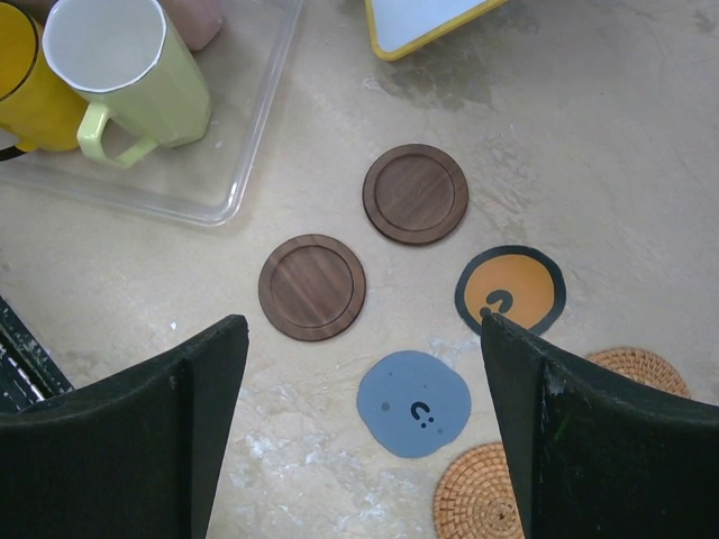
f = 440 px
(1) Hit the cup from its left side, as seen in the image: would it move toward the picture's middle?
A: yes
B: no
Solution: A: yes
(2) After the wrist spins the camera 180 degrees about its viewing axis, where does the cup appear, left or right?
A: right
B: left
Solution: A: right
